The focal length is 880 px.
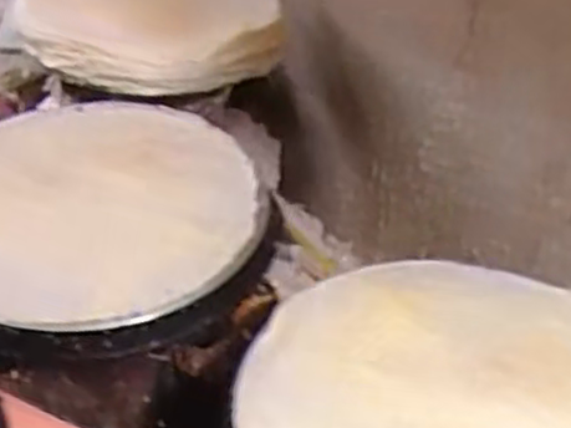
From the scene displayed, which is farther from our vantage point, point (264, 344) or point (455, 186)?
point (455, 186)

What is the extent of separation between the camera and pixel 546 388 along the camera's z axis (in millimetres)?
791

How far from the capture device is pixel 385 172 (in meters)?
1.48

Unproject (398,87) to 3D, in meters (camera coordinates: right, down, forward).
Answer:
(0.167, -0.188, 1.371)

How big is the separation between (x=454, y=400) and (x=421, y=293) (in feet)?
0.43

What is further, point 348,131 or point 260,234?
point 348,131

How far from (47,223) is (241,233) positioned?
8.32 inches

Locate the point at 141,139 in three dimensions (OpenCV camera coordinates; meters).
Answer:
(-0.175, -0.089, 1.063)

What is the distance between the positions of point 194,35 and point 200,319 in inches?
19.29

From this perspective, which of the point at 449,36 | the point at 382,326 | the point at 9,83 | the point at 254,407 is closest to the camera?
the point at 254,407

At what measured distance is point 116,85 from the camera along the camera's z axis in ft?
3.95

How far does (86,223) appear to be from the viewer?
0.94 metres

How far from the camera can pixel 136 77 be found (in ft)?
3.90

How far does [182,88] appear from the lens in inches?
47.30

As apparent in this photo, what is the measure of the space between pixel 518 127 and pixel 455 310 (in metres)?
0.38

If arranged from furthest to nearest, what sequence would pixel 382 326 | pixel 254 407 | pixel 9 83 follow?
pixel 9 83 → pixel 382 326 → pixel 254 407

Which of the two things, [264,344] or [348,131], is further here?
[348,131]

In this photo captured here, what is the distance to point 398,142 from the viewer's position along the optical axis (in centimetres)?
141.7

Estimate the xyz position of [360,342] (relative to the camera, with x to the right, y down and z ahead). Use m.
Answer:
(0.068, 0.119, 0.818)

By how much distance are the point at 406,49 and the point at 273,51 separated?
0.650ft

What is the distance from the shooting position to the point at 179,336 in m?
0.86

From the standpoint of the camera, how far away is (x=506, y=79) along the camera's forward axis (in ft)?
3.78

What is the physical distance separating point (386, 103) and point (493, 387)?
2.379 ft
